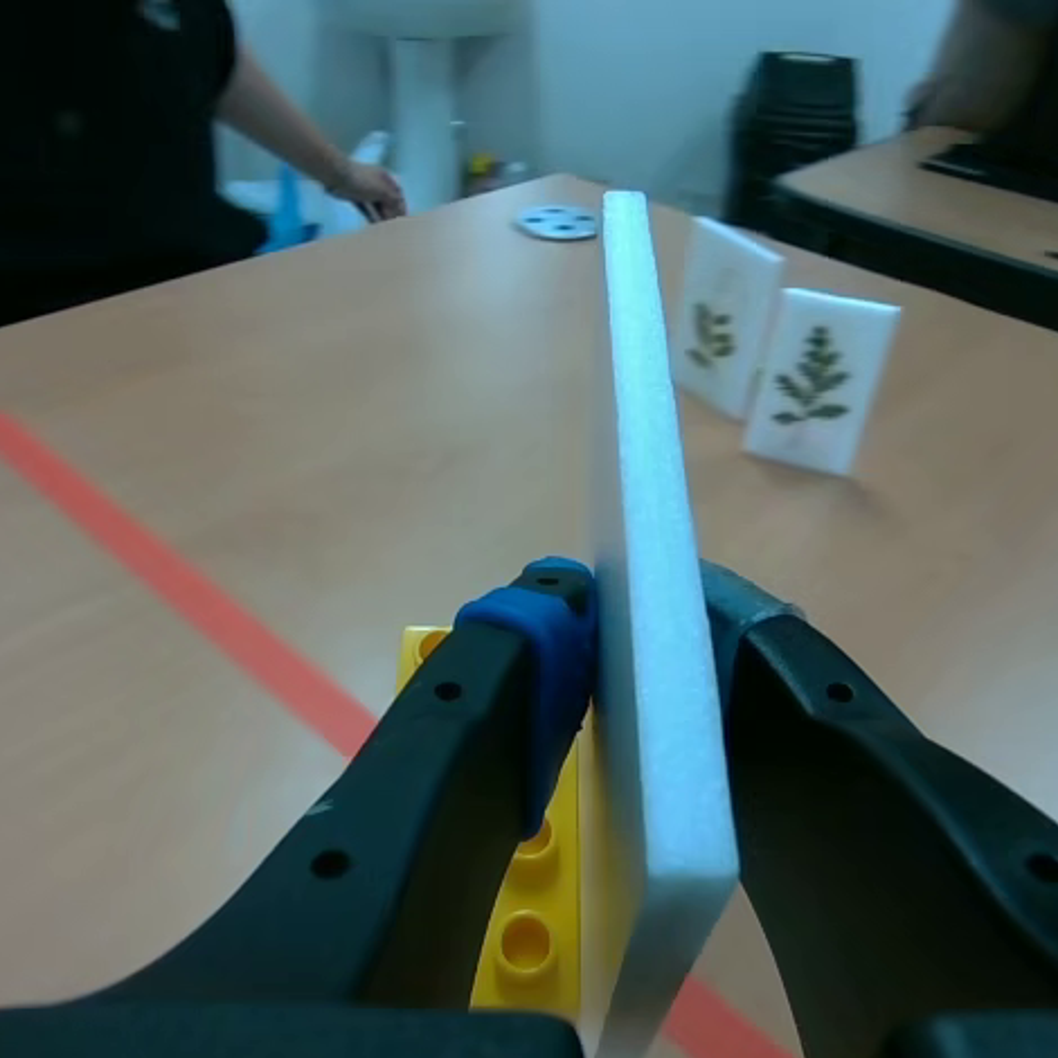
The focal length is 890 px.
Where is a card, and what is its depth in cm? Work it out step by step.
Location: (834, 338)
Edges: (767, 363), (875, 395)
Span in the image = √((875 - 767)² + (395 - 363)²) = 113 px
True span ≈ 5.6 cm
Distance from the camera = focal length × true span / span in the image = 890 × 5.6 / 113 = 44.1 cm
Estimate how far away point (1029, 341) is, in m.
0.624
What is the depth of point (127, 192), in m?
0.764
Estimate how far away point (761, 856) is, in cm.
10.2
